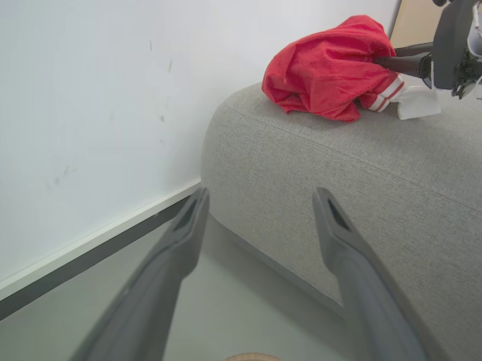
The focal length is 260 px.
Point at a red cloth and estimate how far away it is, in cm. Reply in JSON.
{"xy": [324, 73], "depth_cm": 31.4}
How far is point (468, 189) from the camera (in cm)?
27.5
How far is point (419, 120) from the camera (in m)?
0.353
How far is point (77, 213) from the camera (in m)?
0.446
